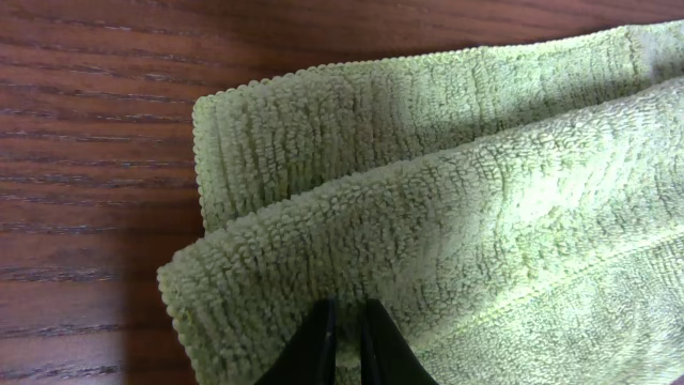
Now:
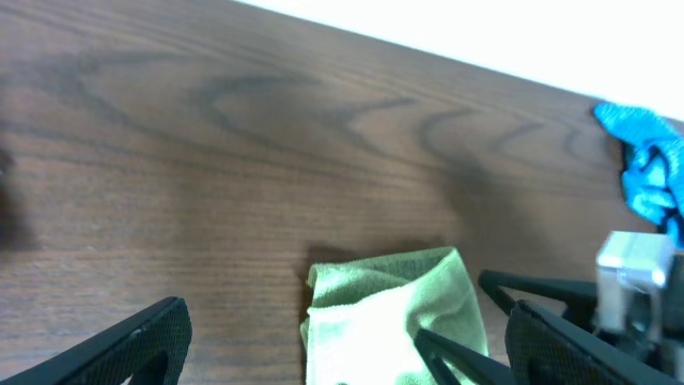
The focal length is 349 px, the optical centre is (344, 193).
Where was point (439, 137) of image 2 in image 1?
out of view
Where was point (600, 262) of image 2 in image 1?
moved
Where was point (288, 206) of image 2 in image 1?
out of view
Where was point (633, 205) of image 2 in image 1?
out of view
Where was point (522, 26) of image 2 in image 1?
out of view
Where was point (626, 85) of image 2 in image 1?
out of view
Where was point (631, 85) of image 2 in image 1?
out of view
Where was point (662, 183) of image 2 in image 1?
out of view
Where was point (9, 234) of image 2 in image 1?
out of view
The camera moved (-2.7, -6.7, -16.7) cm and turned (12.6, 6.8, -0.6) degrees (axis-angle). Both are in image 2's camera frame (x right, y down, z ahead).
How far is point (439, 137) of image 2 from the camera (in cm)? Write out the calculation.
In image 1: out of view, so can't triangulate
Estimated depth ≈ 35.5 cm
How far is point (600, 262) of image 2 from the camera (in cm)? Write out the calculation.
In image 1: it moved, so can't triangulate
Estimated depth ≈ 16.3 cm
